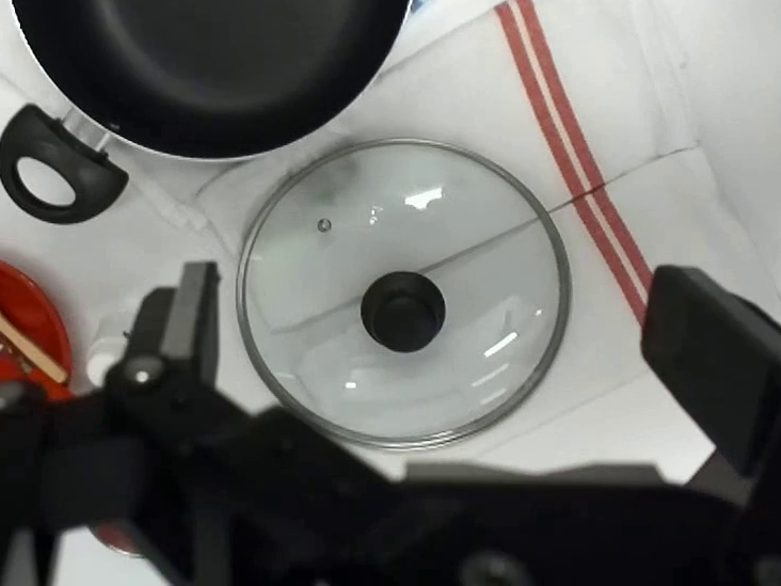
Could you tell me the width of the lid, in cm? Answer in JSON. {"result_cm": 24.8}
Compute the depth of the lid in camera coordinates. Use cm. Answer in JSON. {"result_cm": 59.3}
